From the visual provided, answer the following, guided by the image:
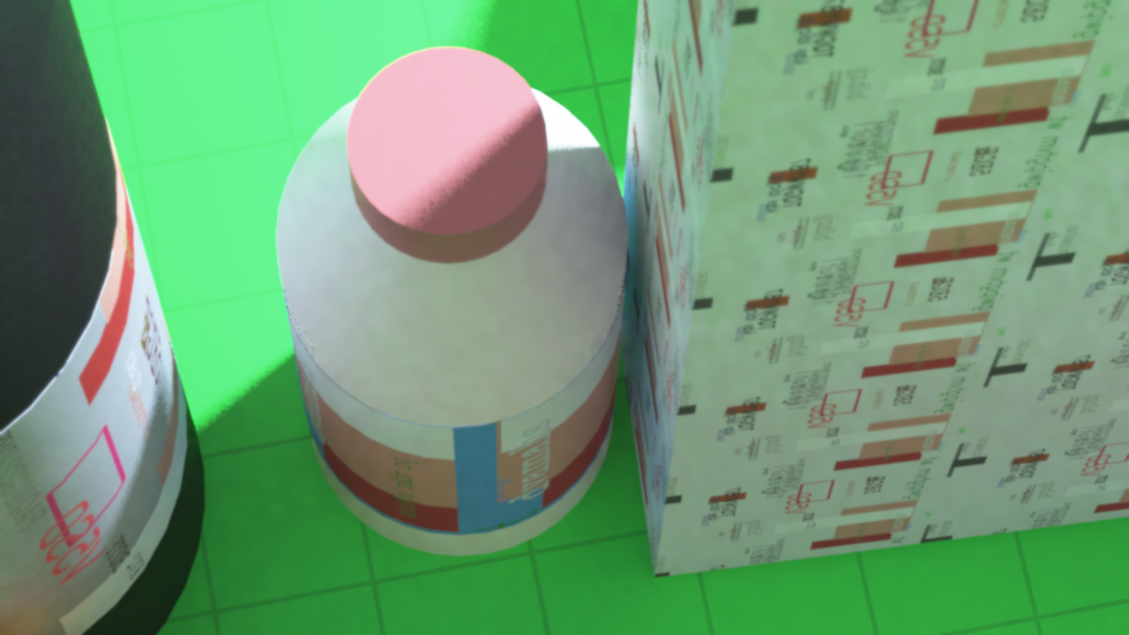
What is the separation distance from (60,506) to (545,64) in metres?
0.175

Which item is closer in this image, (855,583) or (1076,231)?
(1076,231)

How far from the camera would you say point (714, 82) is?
1.493ft

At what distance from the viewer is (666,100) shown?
0.525 meters

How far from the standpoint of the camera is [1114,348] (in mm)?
571

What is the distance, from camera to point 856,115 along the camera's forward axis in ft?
1.505

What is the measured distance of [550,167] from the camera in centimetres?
57.0

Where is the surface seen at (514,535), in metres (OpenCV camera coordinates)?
(-0.009, 0.039, 0.666)

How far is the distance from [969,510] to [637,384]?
6.3 cm

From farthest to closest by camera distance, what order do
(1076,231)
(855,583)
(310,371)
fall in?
(855,583)
(310,371)
(1076,231)

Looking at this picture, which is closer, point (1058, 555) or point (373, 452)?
point (373, 452)

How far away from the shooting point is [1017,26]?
1.436 feet

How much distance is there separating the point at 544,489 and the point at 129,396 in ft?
0.342

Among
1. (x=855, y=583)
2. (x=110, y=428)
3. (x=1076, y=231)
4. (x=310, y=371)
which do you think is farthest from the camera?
(x=855, y=583)

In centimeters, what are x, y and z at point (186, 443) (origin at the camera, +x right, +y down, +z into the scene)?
(-6.5, 2.2, 63.6)

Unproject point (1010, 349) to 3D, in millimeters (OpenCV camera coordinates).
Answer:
(68, 5, 564)

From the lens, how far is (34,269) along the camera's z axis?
0.484 meters

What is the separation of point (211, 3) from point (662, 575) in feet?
0.464

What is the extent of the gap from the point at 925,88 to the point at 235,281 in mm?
258

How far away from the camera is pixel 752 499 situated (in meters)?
0.628

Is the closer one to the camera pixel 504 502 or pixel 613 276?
pixel 613 276

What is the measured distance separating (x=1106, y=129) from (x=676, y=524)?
0.586 ft

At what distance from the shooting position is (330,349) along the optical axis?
0.583 meters
